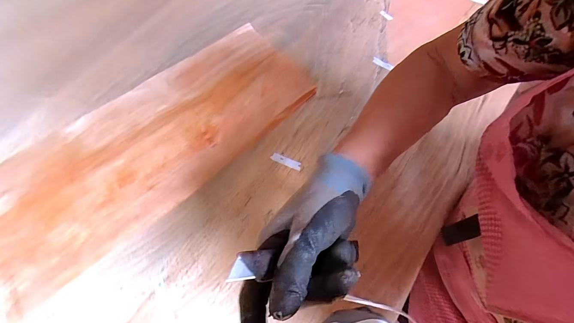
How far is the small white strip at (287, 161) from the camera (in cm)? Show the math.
Edge pixels: (271, 155), (301, 168)
Actual span ~ 5.3 cm
Apparent span = sqrt((301 - 271)**2 + (168 - 155)**2) = 33 px
Focal length ~ 270 px
Depth = focal length * actual span / apparent span = 270 * 5.3 / 33 = 43.4 cm
